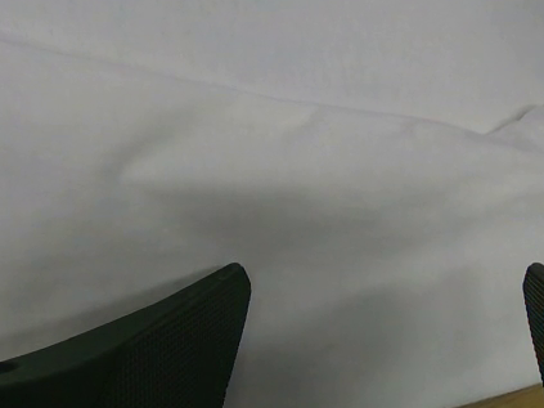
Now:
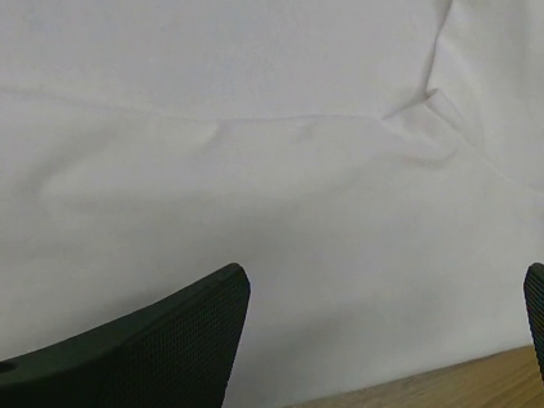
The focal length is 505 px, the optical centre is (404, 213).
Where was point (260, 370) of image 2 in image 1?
[342, 382]
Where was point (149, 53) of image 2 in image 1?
[242, 20]
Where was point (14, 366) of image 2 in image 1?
on the gripper
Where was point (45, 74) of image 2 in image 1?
[130, 37]
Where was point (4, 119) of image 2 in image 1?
[84, 88]
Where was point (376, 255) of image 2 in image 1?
[464, 260]
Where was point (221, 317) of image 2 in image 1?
on the gripper
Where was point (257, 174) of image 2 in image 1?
[349, 165]
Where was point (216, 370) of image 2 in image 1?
on the gripper
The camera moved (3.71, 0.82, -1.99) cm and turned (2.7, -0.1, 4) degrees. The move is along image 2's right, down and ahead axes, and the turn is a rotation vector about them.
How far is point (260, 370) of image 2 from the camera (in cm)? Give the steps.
Same point in image 1: (342, 382)
Lens distortion: small
Corrected for the turn = (342, 382) rotated by (-2.7, 0.1, -4) degrees = (355, 413)
Parallax in x = 355 - 260 = 95 px
Pixels from centre = 355 - 404 = -49 px
Depth = (focal length * move right - pixels from centre * move ahead) / parallax = (505 * 3.71 - (-49) * (-1.99)) / 95 = (1873.55 - 97.51) / 95 = 1776.04 / 95 = 18.7 cm
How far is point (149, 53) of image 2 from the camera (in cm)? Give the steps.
Same point in image 1: (242, 20)
Lens distortion: small
Corrected for the turn = (242, 20) rotated by (-2.7, 0.1, -4) degrees = (234, 58)
Parallax in x = 234 - 149 = 85 px
Pixels from centre = 234 - 404 = -170 px
Depth = (focal length * move right - pixels from centre * move ahead) / parallax = (505 * 3.71 - (-170) * (-1.99)) / 85 = (1873.55 - 338.3) / 85 = 1535.25 / 85 = 18.1 cm
